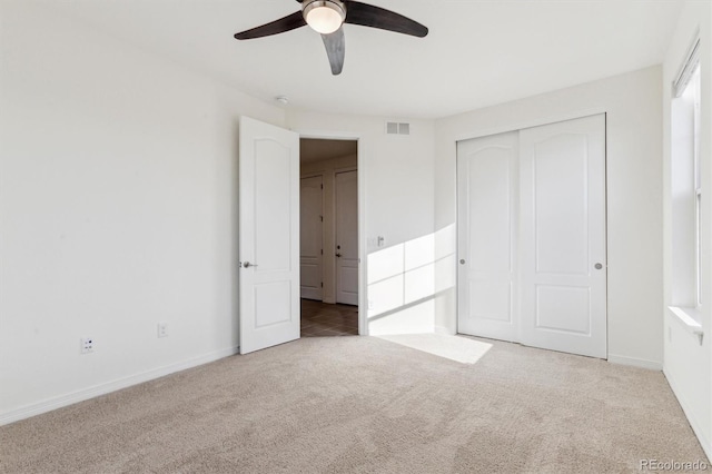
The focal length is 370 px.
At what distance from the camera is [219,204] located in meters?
3.57

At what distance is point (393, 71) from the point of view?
3.30 m

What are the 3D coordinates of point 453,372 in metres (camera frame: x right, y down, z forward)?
(0.82, 1.13, 3.14)

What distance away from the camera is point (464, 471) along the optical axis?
180 cm

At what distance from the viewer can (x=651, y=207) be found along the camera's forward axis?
318 centimetres

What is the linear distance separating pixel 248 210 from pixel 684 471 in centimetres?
352

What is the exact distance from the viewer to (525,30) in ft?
8.67

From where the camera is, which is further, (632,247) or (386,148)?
(386,148)

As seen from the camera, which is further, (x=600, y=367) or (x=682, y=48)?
(x=600, y=367)

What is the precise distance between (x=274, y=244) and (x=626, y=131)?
3453 mm

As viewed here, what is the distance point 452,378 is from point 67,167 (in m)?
3.18

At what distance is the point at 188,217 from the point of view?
10.8ft

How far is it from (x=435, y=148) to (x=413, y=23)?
2.60 meters

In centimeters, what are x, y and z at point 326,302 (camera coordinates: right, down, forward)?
(-52, 116, 667)

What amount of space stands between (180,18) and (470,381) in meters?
3.35

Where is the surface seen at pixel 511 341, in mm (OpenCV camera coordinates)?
(1680, 1126, 4059)

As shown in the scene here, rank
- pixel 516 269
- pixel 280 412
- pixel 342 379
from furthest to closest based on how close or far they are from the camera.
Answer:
pixel 516 269 → pixel 342 379 → pixel 280 412

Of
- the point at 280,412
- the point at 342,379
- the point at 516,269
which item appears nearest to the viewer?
the point at 280,412

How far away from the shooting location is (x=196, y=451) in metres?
1.98

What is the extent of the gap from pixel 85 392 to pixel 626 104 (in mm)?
4881

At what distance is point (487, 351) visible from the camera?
3746 millimetres

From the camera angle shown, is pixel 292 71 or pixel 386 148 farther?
pixel 386 148

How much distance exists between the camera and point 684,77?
101 inches
